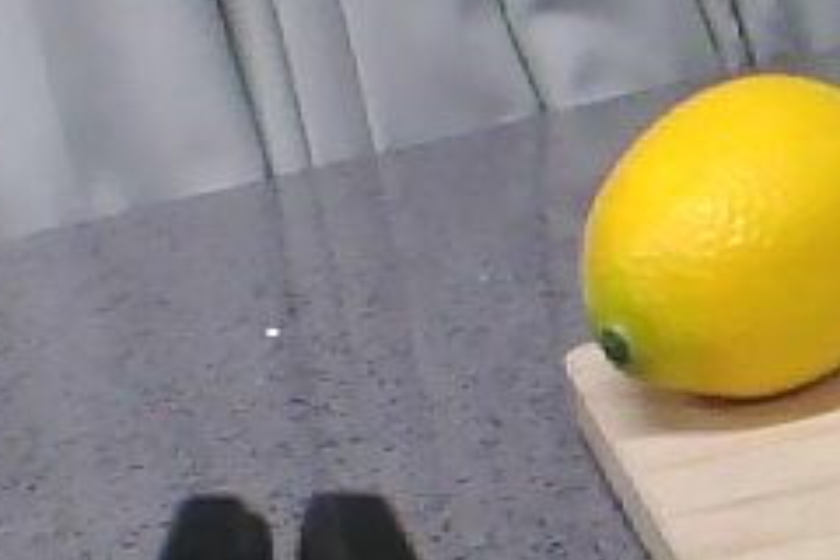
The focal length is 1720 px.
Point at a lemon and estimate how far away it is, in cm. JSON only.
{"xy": [761, 222], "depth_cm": 36.3}
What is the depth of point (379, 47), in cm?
74.5
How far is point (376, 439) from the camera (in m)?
0.455
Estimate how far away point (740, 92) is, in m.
0.393
